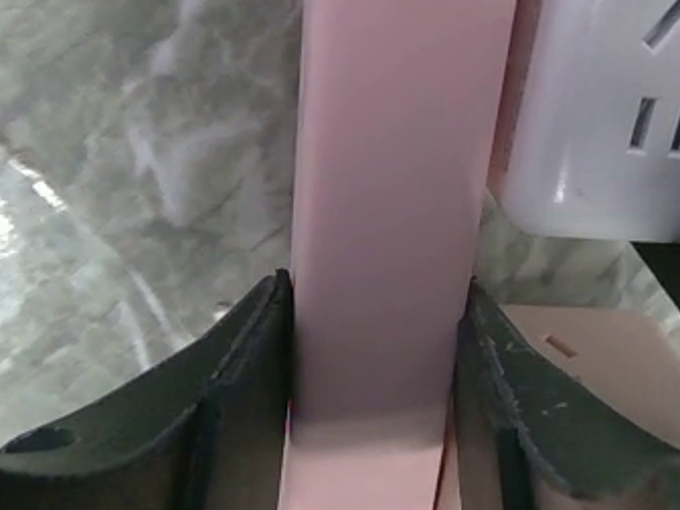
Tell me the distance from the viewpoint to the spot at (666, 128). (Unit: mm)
106 millimetres.
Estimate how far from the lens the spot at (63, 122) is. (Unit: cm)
14.1 centimetres.
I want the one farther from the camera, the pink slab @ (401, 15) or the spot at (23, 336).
The spot at (23, 336).
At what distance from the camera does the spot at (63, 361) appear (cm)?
16.5 centimetres.
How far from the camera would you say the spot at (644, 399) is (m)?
0.150 metres.
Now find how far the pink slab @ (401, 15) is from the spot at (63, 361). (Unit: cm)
10.3 centimetres.
